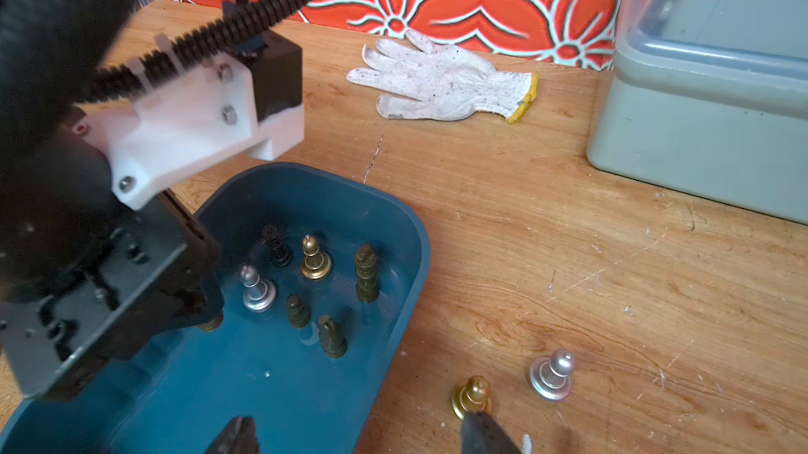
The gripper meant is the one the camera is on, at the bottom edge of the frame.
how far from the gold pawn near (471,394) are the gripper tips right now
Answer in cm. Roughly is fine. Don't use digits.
Thirteen centimetres.

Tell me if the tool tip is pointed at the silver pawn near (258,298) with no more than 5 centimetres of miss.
No.

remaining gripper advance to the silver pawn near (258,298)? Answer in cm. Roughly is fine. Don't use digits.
Sixteen centimetres.

